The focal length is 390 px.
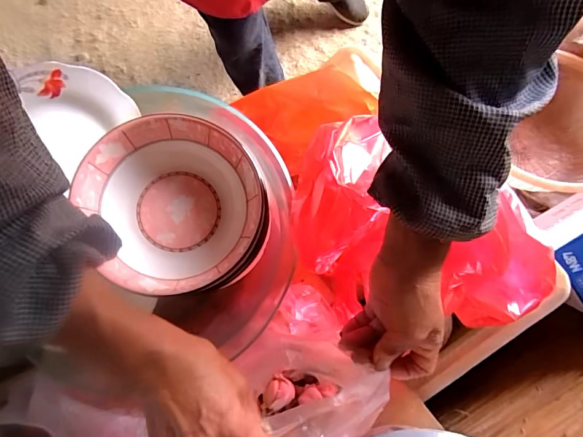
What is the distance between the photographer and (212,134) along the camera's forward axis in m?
0.384

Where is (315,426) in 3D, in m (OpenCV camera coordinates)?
(0.021, 0.179, 0.330)

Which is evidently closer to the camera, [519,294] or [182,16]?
[519,294]

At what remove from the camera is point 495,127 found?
0.249 meters

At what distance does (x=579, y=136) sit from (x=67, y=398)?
0.945m

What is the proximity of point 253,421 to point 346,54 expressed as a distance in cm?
62.6

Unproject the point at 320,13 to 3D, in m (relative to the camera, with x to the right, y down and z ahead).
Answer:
(0.095, -0.657, 1.236)

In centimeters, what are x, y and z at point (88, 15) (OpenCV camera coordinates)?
(-63.5, -63.6, 120.7)

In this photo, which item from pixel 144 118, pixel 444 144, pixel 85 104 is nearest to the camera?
pixel 444 144

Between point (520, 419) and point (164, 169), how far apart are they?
617mm

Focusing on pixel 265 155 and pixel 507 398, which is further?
pixel 507 398

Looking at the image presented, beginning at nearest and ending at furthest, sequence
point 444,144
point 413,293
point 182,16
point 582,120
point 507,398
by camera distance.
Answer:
1. point 444,144
2. point 413,293
3. point 507,398
4. point 582,120
5. point 182,16

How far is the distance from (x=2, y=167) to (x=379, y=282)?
28.6 centimetres

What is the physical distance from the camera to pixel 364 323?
15.15 inches

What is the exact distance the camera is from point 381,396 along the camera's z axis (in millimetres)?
337

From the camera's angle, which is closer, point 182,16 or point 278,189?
point 278,189

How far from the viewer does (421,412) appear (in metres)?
0.501

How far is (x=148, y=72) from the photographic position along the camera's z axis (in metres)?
1.188

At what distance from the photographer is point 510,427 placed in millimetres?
574

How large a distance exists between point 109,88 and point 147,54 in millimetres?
869

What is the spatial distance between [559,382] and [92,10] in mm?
1516

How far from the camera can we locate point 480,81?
10.14 inches

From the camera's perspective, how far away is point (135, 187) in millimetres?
405
